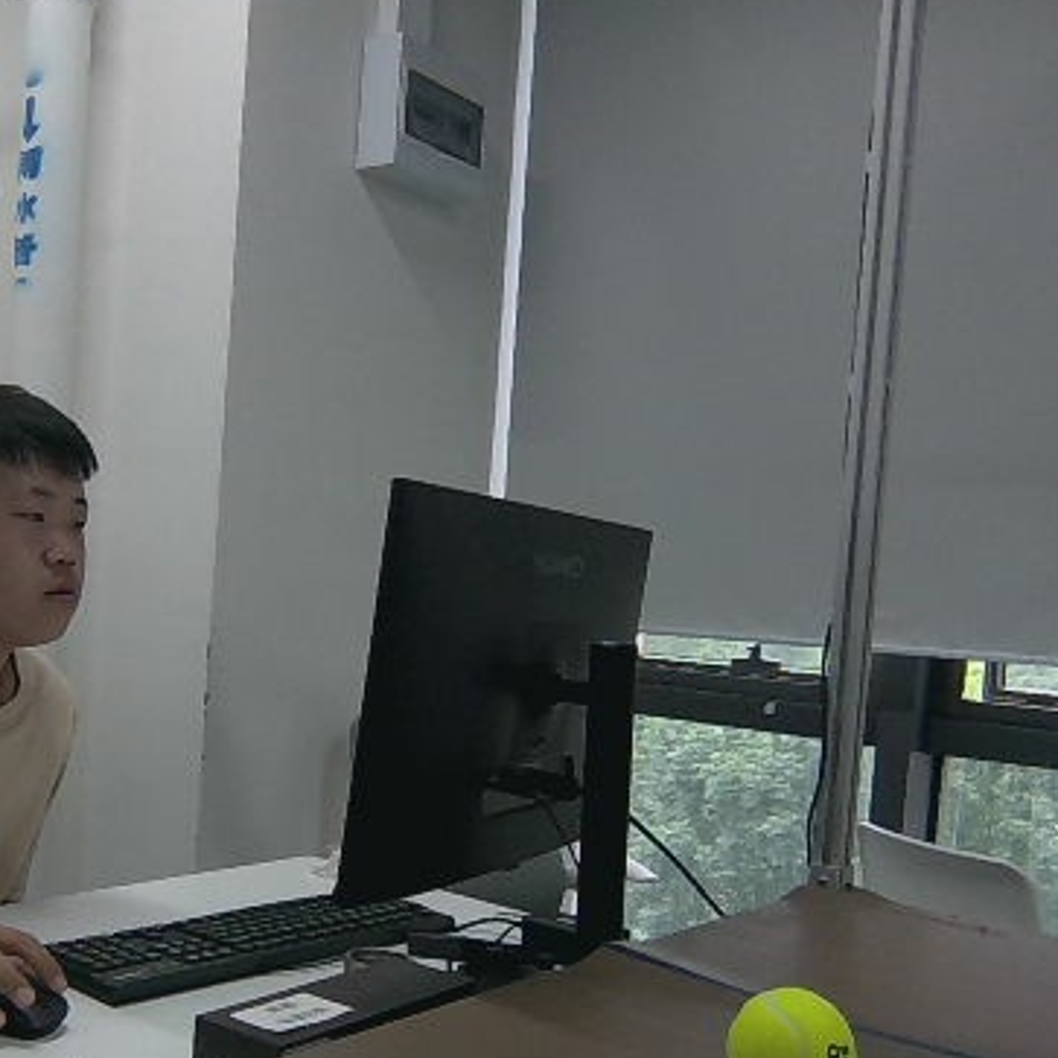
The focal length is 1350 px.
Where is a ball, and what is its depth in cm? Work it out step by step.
Position in the image: (788, 1039)
Edges: (727, 1052), (855, 1052)
Size in the image = 855 − 727 = 128 px
True size ≈ 6.7 cm
Depth = focal length × true size / size in the image = 1350 × 6.7 / 128 = 70.7 cm
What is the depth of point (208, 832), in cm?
239.7
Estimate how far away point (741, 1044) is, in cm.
73.6
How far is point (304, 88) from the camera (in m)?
2.411
